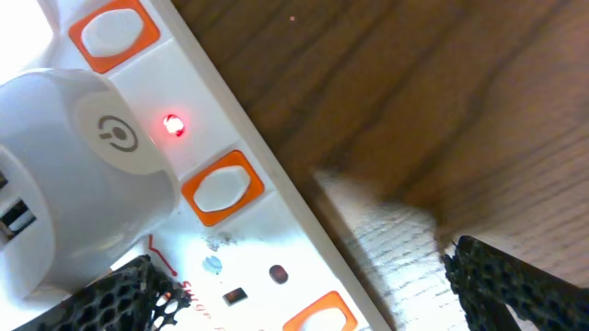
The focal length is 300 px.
Across and up/down, how far is the power strip from where the TCP is pointing (cm)?
Left: 1.5 cm; up: 1.0 cm
